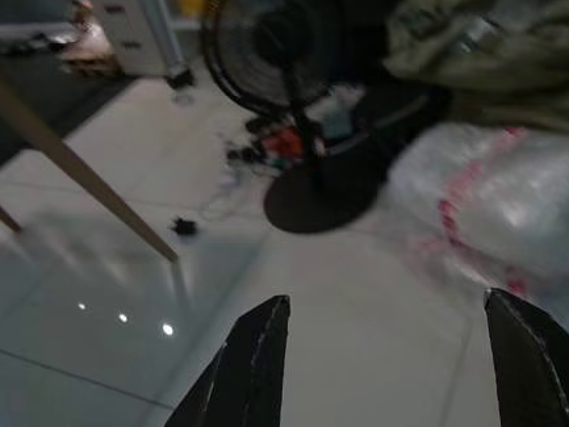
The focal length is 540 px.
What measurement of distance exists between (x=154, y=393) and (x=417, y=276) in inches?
23.94

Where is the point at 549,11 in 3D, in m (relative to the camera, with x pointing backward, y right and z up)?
(-1.016, 0.512, 0.391)

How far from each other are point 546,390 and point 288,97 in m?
1.196

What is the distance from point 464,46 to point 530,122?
0.651 feet

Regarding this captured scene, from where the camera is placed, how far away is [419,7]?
115.1 centimetres

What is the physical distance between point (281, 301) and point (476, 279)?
3.324 feet

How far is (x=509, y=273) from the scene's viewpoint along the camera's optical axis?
38.57 inches

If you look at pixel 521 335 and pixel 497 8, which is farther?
pixel 497 8

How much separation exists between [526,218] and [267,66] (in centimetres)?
63.7

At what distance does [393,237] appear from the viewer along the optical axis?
4.260 feet

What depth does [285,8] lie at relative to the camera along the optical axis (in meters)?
1.165

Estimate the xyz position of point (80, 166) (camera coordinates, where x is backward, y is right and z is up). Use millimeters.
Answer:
(-1219, -432, 100)

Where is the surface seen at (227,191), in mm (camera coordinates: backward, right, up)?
(-1604, -159, 64)

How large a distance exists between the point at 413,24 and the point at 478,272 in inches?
22.31

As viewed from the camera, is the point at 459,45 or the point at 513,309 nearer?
the point at 513,309

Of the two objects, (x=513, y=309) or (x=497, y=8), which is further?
(x=497, y=8)

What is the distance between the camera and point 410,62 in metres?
1.117

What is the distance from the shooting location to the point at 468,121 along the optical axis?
1155 mm

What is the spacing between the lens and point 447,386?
97.6 cm

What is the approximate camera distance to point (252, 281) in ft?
4.250

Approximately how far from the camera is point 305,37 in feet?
3.896
